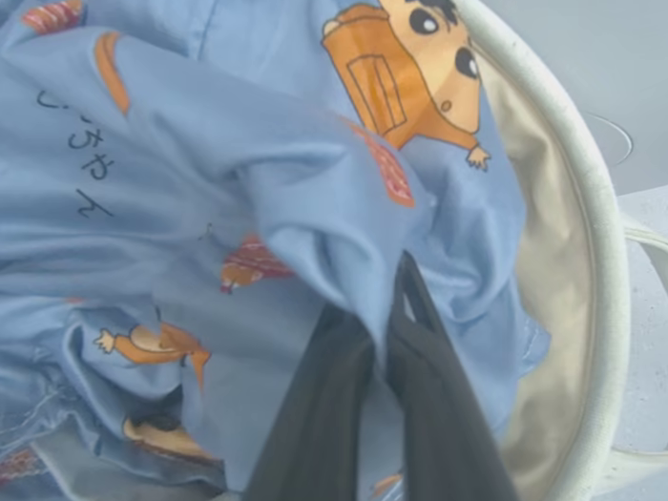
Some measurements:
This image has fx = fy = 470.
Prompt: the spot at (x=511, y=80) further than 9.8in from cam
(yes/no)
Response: No.

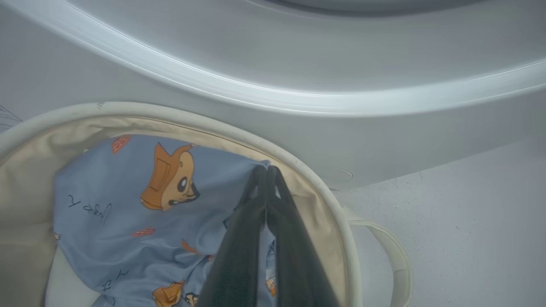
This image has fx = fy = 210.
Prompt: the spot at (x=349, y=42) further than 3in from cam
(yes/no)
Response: Yes.

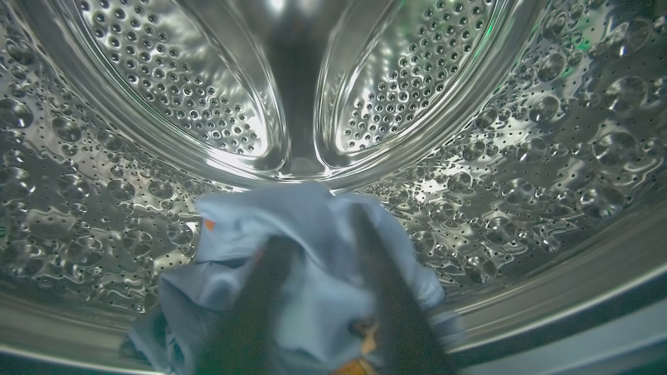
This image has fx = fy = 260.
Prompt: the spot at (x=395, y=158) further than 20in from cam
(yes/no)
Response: No.

